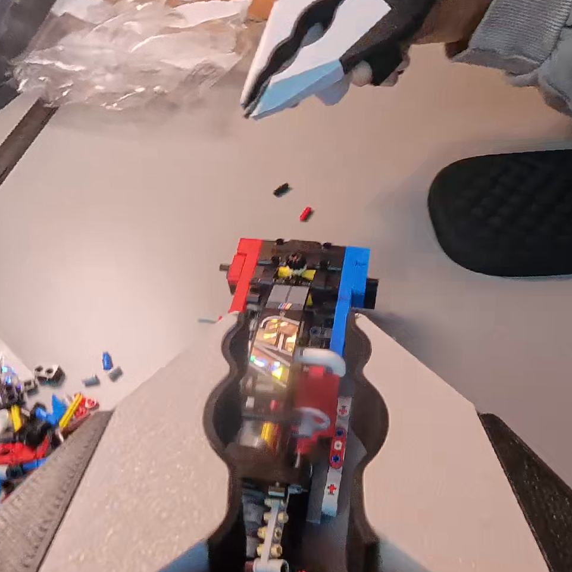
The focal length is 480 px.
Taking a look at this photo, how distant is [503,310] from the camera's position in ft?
1.111

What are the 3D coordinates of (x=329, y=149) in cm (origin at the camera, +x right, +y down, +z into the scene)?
(4.2, -12.2, 48.1)

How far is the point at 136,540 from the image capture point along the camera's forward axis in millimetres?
65

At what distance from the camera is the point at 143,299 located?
0.372m

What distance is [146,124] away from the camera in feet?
1.752

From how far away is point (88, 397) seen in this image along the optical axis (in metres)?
0.317

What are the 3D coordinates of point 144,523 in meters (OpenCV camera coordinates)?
(-0.021, 0.036, 0.068)

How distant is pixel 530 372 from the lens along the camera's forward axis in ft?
0.996

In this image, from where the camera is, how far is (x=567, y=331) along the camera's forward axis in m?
0.323

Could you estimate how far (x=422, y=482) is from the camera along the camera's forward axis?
0.244 feet

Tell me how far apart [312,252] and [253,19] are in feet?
1.473

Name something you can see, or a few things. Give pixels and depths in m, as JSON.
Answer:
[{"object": "half-built lego car", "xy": [300, 287], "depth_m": 0.289}]

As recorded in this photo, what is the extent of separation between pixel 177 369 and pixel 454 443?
2.38 inches
